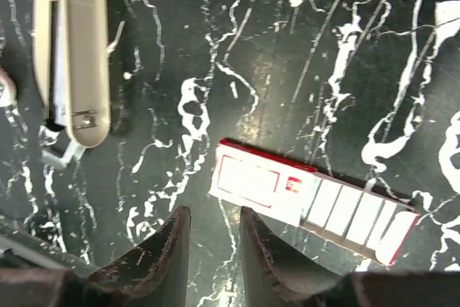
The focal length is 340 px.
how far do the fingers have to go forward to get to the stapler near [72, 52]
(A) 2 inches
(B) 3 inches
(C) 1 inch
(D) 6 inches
(D) 6 inches

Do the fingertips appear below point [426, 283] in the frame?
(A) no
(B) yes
(A) no

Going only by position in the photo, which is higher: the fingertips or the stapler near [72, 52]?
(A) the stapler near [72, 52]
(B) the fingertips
(A) the stapler near [72, 52]

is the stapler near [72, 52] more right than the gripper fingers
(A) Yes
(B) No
(B) No

